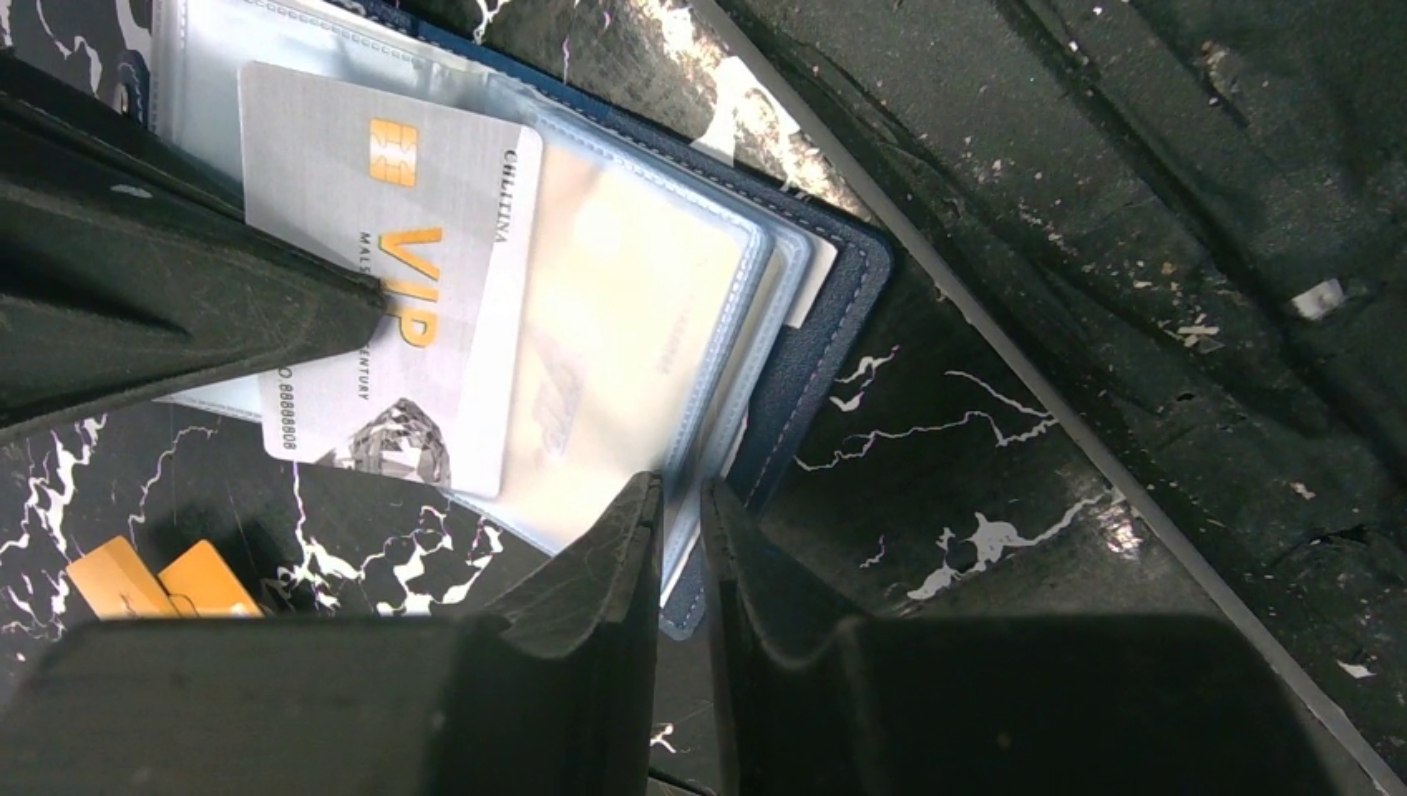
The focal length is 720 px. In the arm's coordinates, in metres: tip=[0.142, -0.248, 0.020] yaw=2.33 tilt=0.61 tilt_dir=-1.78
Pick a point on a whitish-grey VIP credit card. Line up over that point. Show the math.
Whitish-grey VIP credit card: pixel (389, 178)
Where the gripper would land: (688, 478)
Gap right in the image ≈ -0.053 m
Gap up in the image ≈ 0.062 m
Image right, in the arm's axes = (cos(yaw), sin(yaw)) = (cos(2.33), sin(2.33)) = (-0.688, 0.725)
Image up, in the arm's axes = (-sin(yaw), cos(yaw)) = (-0.725, -0.688)
Move = gap right × image right + gap up × image up = -0.053 × (-0.688, 0.725) + 0.062 × (-0.725, -0.688) = (-0.008, -0.081) m
Goal = tip + move = (0.142, -0.248) + (-0.008, -0.081) = (0.134, -0.329) m
Distance to move = √((-0.008)² + (-0.081)²) = 0.081 m
Lined up already (within 0.02 m)? 0.081 ≥ 0.02, so no
